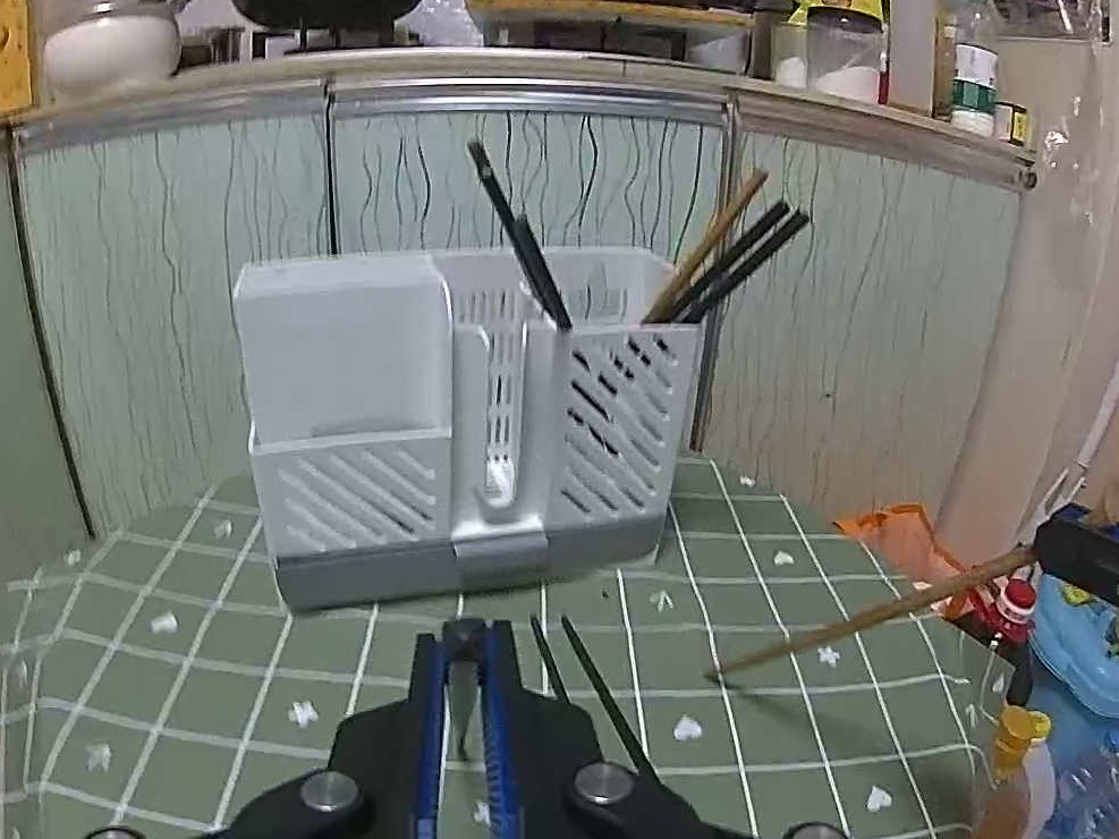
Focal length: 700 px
<question>How broad is the white utensil caddy, in cm? A rough figure will do. Tell me briefly.</question>
<answer>Just about 25 cm.</answer>
<question>What is the distance between the white utensil caddy at (456,425) and the table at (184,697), measured point to point, in cm? A rough figure will do. Tell me briefly.</question>
<answer>Roughly 20 cm in a straight line.</answer>
